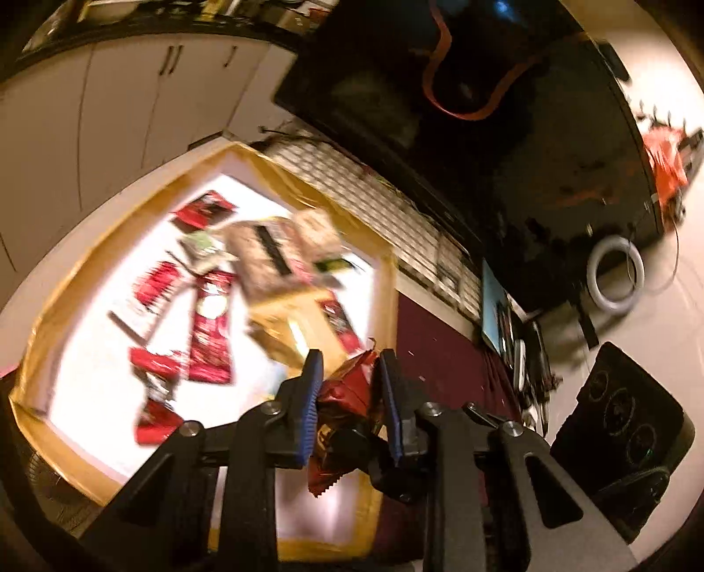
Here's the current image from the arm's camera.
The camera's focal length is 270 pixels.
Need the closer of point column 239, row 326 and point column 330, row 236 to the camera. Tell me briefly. Going with point column 239, row 326.
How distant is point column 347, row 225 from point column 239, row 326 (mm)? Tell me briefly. Roughly 172 millimetres.
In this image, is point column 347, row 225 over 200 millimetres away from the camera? yes
